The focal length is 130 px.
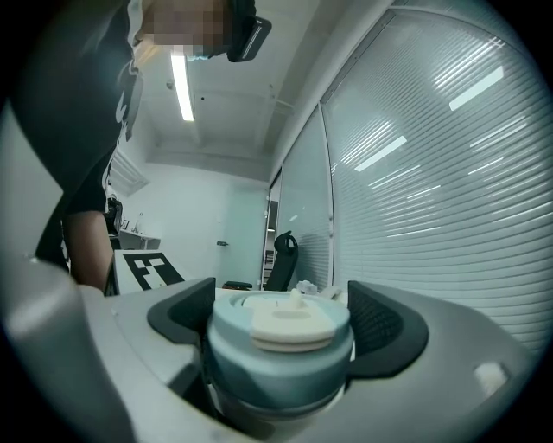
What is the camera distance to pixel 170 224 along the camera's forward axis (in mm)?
2111

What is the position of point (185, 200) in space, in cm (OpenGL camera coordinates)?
(-186.3, 39.3, -227.8)

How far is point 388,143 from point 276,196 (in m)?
2.442

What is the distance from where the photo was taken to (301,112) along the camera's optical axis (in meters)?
1.432

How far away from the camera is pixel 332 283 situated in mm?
618

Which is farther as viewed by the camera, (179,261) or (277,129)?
(277,129)

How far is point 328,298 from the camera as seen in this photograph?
383 millimetres

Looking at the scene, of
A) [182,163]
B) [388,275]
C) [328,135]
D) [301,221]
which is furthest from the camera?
[182,163]

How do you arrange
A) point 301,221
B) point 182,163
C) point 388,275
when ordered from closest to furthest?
point 388,275 < point 301,221 < point 182,163

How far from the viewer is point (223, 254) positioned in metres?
2.286

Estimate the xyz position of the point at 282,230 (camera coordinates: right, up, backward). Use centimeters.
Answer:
(5.9, -12.6, -151.0)

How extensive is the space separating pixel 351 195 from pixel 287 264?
1.904ft

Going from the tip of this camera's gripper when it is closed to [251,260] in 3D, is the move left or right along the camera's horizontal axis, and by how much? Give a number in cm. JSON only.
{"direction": "left", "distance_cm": 49.5}

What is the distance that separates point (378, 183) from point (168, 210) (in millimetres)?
3095

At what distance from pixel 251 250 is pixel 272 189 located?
4.377ft

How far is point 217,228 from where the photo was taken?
234.9 centimetres

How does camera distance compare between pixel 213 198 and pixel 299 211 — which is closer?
pixel 299 211

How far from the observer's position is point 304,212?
3.524 ft

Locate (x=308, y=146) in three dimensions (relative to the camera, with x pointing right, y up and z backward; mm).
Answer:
(301, 712, -1150)

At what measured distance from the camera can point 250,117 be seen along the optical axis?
2.163 m

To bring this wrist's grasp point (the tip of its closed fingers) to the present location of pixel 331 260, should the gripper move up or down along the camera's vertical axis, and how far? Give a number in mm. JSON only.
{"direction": "down", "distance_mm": 168}

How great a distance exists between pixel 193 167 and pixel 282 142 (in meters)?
1.991

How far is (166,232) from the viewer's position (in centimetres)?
205.9

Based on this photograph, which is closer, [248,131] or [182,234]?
[182,234]

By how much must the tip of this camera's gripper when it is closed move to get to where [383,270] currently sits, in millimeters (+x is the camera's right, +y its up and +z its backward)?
(398, -135, -281)

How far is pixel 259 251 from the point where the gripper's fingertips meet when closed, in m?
2.468

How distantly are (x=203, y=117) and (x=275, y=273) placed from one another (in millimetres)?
3166
